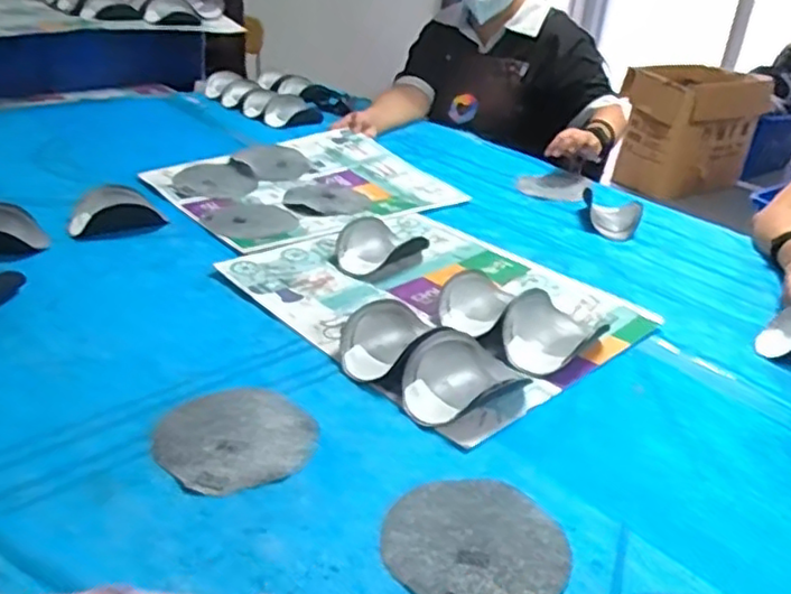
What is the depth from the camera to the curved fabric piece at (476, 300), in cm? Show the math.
Opposite edges: (480, 271), (442, 326)
Real size across the line of sight ≈ 8.5 cm
Size in the image = √((480 - 442)² + (326 - 271)²) = 67 px
Focal length ≈ 710 px
Depth = focal length × real size / size in the image = 710 × 8.5 / 67 = 90.1 cm
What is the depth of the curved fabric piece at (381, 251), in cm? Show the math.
Opposite edges: (345, 273), (424, 237)
Real size across the line of sight ≈ 12.8 cm
Size in the image = √((424 - 345)² + (273 - 237)²) = 87 px
Depth = focal length × real size / size in the image = 710 × 12.8 / 87 = 104.5 cm
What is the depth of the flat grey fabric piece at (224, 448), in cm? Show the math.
Opposite edges: (154, 460), (314, 419)
Real size across the line of sight ≈ 15.9 cm
Size in the image = √((314 - 154)² + (460 - 419)²) = 165 px
Depth = focal length × real size / size in the image = 710 × 15.9 / 165 = 68.4 cm
